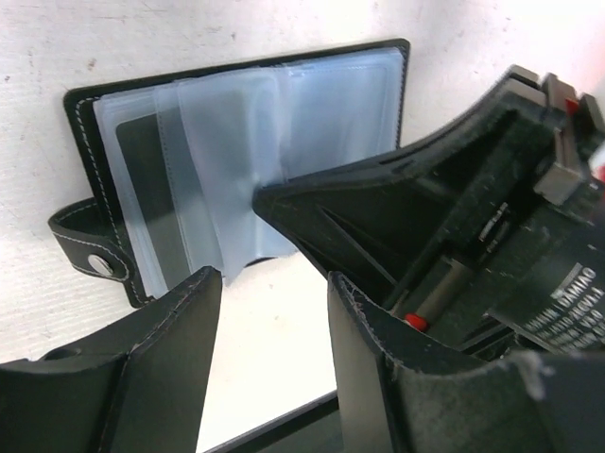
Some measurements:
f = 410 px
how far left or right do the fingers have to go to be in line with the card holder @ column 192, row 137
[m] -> Left: 0.034m.
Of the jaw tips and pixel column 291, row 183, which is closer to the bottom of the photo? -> The jaw tips.
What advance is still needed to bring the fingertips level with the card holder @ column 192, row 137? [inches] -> Approximately 2.1in.
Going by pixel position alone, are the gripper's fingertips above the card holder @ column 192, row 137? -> No.
